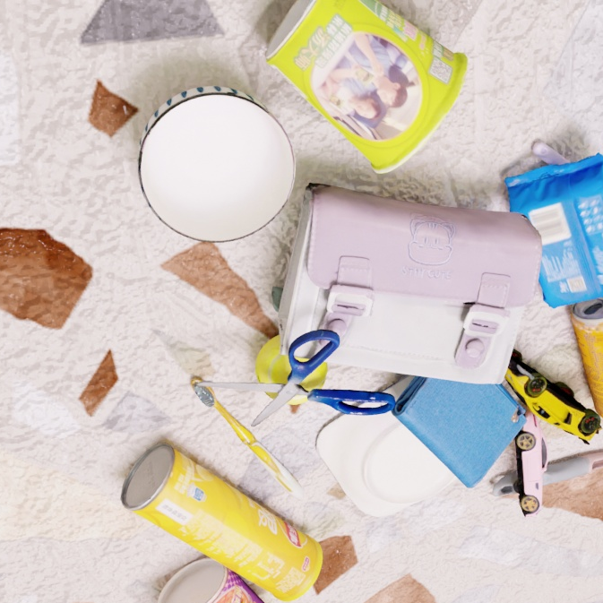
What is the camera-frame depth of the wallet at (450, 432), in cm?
82.0
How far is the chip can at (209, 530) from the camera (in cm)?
81.2
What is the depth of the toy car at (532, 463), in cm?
88.9
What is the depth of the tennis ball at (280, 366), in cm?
74.8
